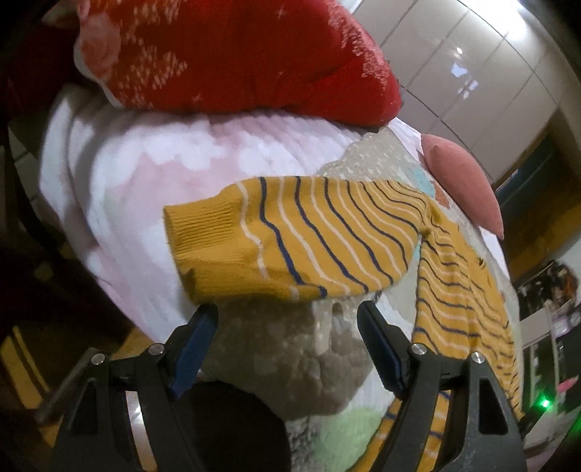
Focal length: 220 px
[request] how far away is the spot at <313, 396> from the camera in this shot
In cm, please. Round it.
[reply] The spot at <313, 396> sits about 13 cm away.
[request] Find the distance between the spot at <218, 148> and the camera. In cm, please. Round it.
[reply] 21 cm, roughly.
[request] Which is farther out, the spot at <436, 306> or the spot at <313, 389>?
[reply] The spot at <436, 306> is the farther one.
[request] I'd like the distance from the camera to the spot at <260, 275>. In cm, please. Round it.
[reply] Close to 13 cm.
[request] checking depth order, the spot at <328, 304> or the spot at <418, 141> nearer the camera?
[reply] The closer one is the spot at <328, 304>.
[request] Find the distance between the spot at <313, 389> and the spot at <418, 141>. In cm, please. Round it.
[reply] Just about 121 cm.
